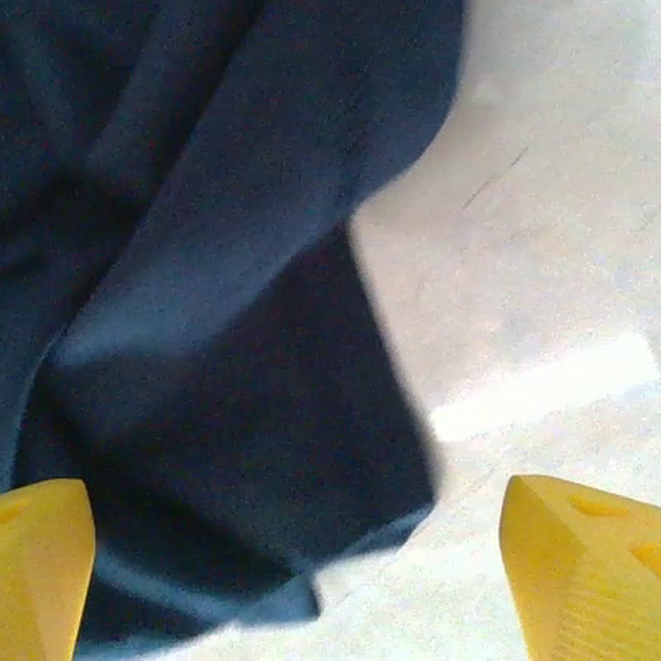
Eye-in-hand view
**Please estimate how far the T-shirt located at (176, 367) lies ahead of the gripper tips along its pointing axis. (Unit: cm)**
6.9 centimetres.

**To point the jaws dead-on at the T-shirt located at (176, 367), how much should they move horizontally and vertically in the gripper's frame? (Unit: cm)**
It's 2.9 centimetres to the left and 2.3 centimetres down.

